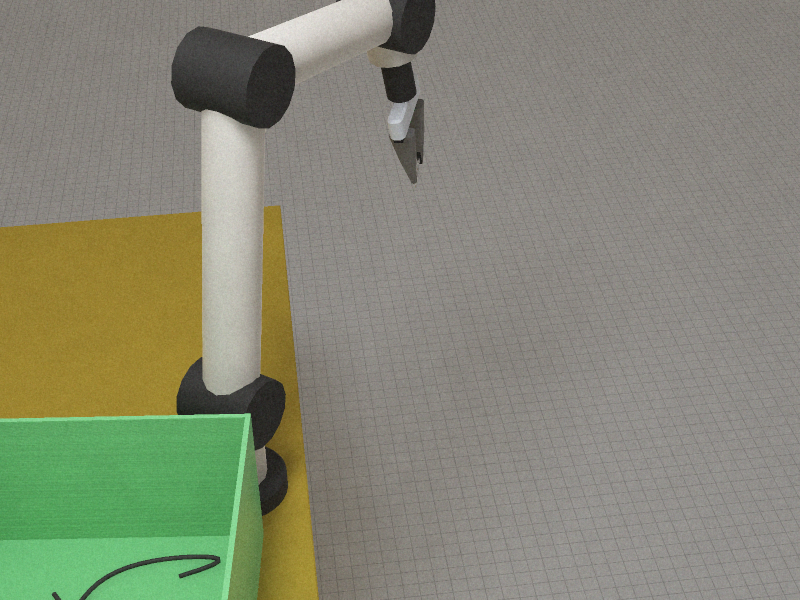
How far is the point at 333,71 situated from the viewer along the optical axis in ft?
15.56

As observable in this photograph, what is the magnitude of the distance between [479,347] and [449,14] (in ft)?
7.10

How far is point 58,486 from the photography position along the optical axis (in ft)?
5.73

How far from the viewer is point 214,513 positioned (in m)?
1.78

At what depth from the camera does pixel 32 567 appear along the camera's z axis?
1762 mm

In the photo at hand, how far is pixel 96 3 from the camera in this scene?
5292 millimetres

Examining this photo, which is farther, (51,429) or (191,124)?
(191,124)

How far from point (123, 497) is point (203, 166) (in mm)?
480

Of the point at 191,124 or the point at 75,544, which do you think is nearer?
the point at 75,544

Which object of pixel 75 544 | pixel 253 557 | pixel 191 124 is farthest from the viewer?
pixel 191 124

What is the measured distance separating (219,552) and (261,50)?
2.292 ft

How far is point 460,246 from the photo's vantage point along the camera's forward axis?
378.0 centimetres

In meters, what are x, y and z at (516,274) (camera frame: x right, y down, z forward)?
(0.330, -0.072, 3.659)

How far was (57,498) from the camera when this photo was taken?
1.76 meters

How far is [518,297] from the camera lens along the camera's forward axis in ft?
11.71

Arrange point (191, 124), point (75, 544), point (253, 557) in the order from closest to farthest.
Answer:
point (253, 557), point (75, 544), point (191, 124)

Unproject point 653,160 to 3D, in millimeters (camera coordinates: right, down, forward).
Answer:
(819, -451, 4173)

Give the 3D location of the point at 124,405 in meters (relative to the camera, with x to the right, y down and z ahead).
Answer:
(-0.436, 0.167, 2.042)

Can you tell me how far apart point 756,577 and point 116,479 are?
1.55m

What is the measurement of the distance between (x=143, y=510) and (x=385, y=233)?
2.15 m

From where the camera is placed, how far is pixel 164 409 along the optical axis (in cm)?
203.2

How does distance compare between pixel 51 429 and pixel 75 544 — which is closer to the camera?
pixel 51 429

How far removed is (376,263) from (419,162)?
5.345 ft
